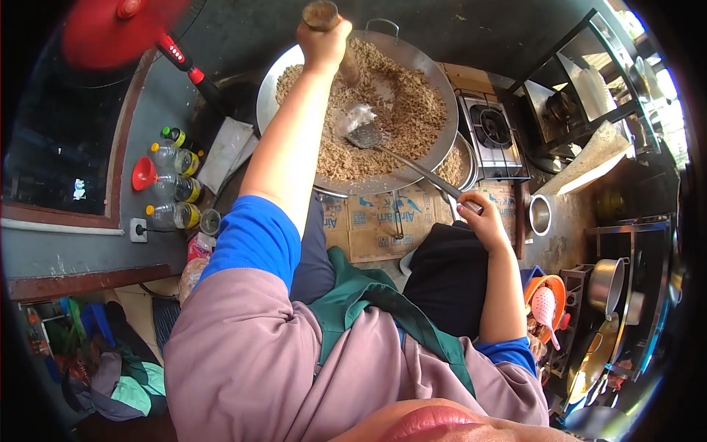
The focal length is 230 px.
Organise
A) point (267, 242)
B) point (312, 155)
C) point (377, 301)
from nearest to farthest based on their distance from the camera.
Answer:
point (267, 242) → point (377, 301) → point (312, 155)

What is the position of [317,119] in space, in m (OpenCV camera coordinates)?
(-0.044, -0.139, 0.295)

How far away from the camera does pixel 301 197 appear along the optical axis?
30.9 cm

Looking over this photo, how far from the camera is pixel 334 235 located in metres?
0.857

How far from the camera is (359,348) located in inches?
7.46

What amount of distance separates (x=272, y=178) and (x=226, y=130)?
740 millimetres

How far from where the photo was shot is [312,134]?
0.298 metres

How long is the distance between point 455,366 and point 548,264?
124.0cm

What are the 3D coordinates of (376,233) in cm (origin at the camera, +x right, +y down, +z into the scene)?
(10.6, 5.3, 85.7)

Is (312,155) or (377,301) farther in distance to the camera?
(312,155)

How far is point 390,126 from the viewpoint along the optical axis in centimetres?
72.0

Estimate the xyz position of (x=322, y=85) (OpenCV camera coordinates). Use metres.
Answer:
(-0.036, -0.185, 0.275)

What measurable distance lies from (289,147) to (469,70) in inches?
49.89

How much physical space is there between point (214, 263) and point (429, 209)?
829 millimetres

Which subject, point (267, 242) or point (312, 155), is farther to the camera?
point (312, 155)

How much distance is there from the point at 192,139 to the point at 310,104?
0.905m

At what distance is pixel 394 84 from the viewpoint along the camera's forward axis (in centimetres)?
70.1

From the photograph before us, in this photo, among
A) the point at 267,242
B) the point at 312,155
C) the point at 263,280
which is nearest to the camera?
the point at 263,280

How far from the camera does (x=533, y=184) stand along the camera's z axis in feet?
3.064

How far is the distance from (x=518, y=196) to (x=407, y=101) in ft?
2.390

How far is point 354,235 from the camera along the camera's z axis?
0.857m

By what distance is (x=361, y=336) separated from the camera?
0.204 m
